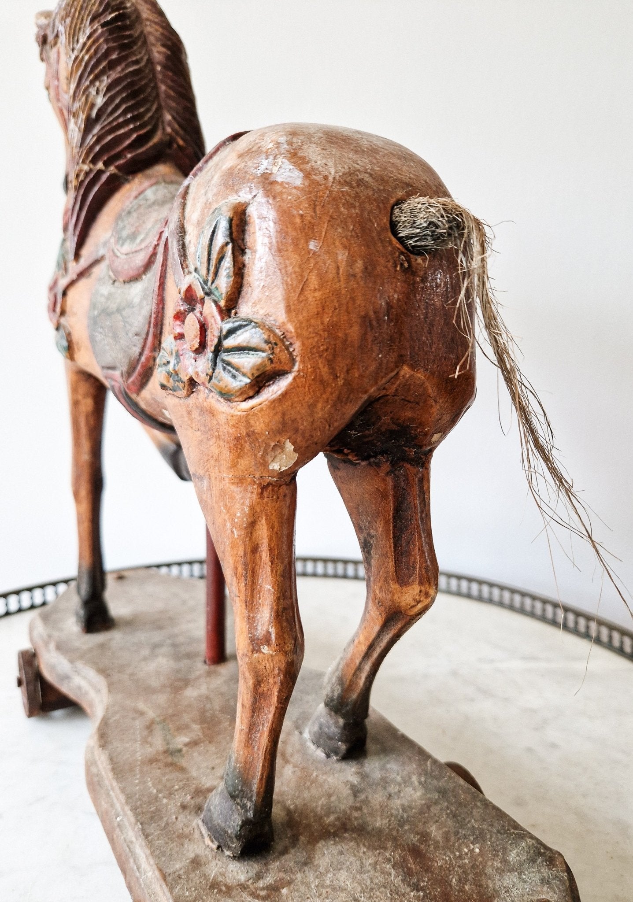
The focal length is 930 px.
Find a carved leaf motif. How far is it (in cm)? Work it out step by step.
Position in the image: (222, 254)
Opposite edges: (220, 306), (225, 203)
Size in the image = sqrt((225 - 220)^2 + (306 - 203)^2) = 103 px
Physical size: about 4.3 cm
Depth = focal length * physical size / size in the image = 930 * 4.3 / 103 = 38.8 cm
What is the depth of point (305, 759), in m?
0.512
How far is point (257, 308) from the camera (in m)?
0.383
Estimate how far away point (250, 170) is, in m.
0.390
